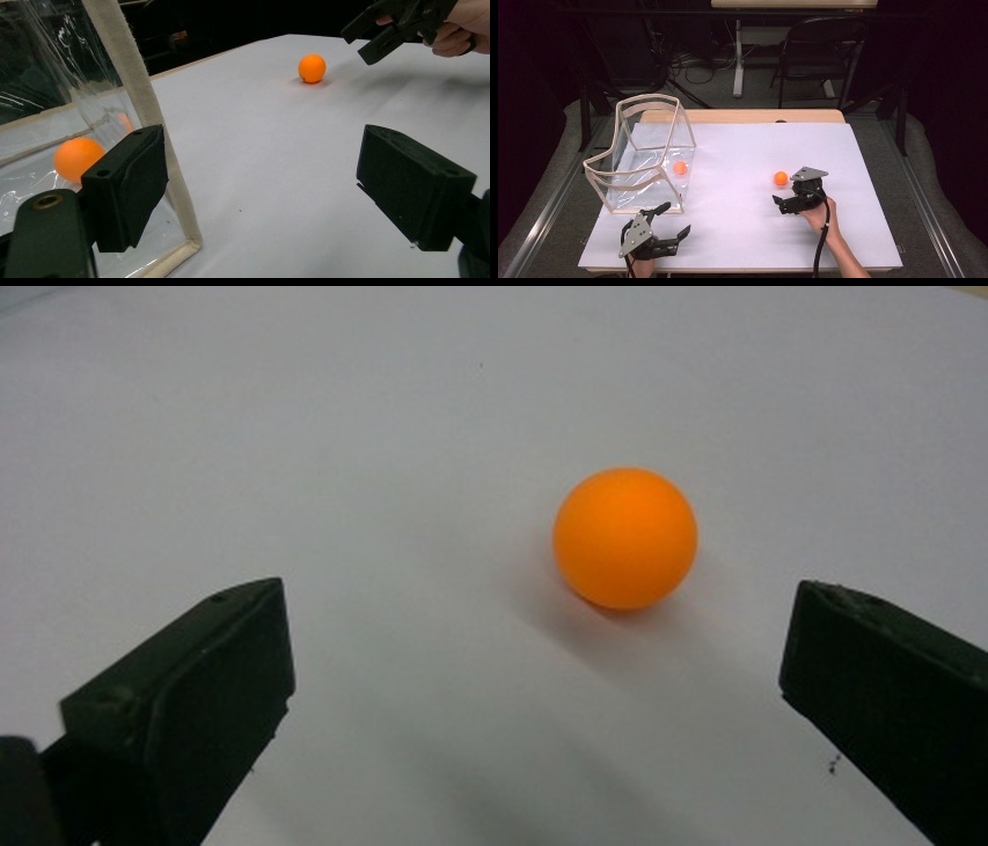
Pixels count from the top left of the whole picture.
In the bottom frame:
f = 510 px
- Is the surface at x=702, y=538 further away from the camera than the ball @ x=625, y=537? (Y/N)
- Y.
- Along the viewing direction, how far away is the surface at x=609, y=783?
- ~13.1 cm.
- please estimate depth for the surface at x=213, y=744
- ~6.3 cm.
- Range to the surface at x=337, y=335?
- ~22.8 cm.
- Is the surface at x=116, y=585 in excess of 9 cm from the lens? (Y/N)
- Y.
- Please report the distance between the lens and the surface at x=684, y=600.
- ~16.1 cm.
